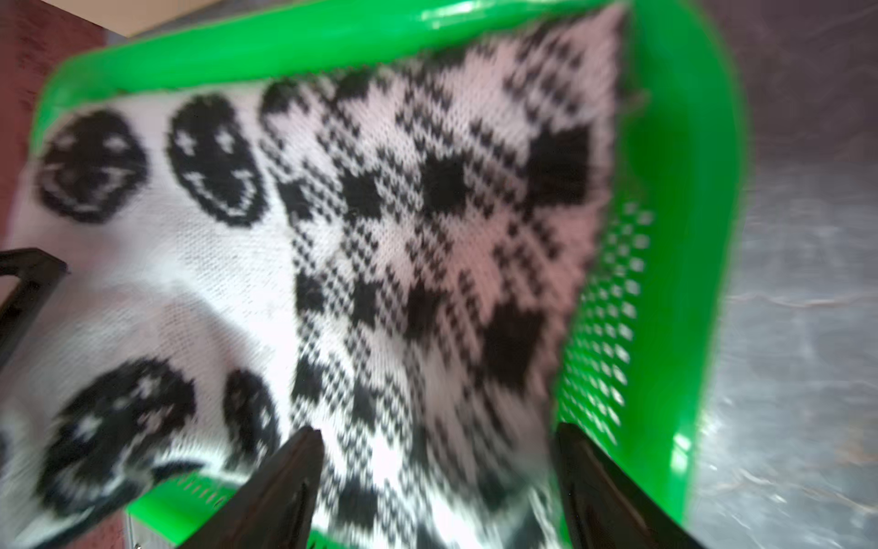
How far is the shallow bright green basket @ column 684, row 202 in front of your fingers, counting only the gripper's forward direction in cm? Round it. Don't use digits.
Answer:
three centimetres
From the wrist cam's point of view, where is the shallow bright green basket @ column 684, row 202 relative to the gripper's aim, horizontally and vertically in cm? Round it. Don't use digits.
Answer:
right eight centimetres / up six centimetres
